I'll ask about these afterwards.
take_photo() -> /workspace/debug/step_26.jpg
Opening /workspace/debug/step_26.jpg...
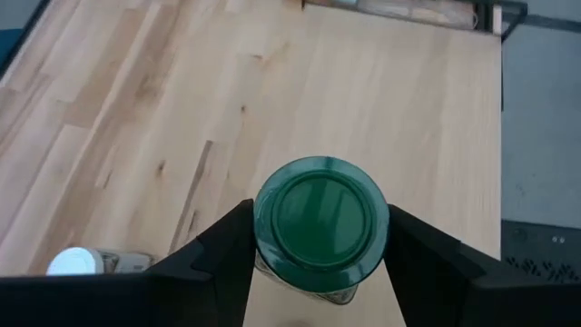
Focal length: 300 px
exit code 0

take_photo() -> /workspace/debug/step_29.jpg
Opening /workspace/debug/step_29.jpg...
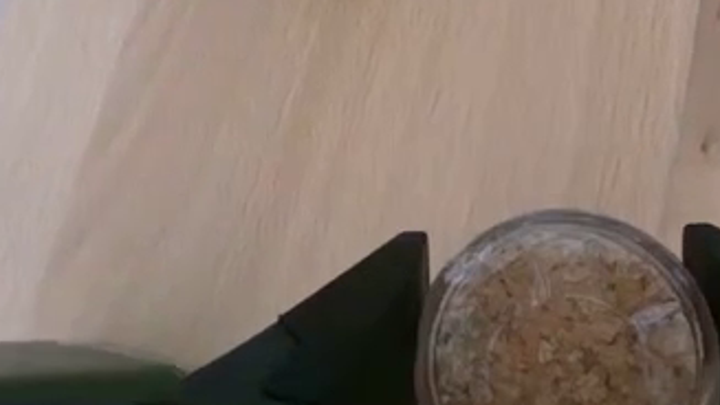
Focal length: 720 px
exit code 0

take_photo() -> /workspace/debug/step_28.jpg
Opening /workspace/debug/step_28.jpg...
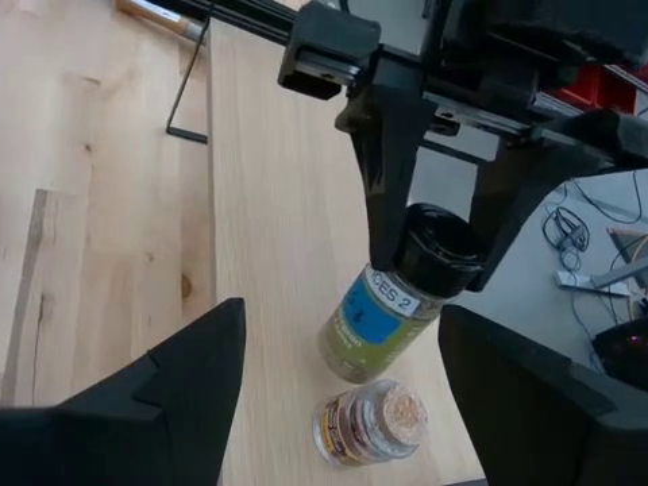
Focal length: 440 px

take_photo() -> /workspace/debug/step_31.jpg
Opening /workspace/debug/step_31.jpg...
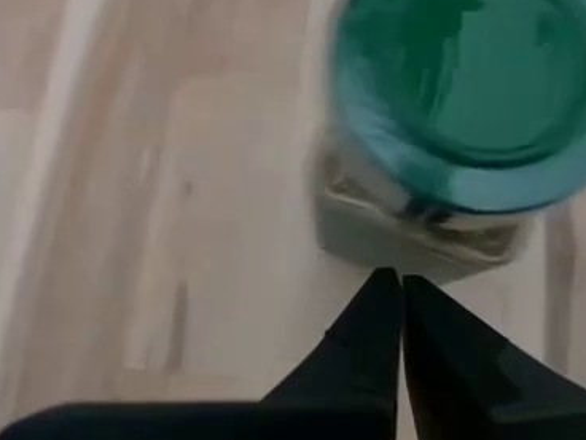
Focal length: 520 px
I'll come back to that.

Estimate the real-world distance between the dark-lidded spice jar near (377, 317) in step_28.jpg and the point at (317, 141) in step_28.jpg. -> 220 mm
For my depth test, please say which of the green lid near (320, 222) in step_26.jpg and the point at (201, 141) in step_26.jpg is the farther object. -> the point at (201, 141) in step_26.jpg
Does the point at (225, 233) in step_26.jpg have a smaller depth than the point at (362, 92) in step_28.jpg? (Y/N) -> Y
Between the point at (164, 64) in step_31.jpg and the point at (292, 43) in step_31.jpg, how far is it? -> 46 mm
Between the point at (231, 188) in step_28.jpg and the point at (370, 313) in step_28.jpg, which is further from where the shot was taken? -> the point at (231, 188) in step_28.jpg
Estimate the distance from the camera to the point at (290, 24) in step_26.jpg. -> 483 mm
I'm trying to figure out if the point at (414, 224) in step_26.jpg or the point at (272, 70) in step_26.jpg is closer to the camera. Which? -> the point at (414, 224) in step_26.jpg
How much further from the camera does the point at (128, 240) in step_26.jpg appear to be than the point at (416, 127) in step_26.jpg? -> 124 mm
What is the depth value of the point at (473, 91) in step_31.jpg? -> 69 mm
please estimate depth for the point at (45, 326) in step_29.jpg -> 195 mm
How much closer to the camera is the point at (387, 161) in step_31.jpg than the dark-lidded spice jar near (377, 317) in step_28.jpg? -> 146 mm
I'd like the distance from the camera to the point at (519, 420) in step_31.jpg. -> 49 mm
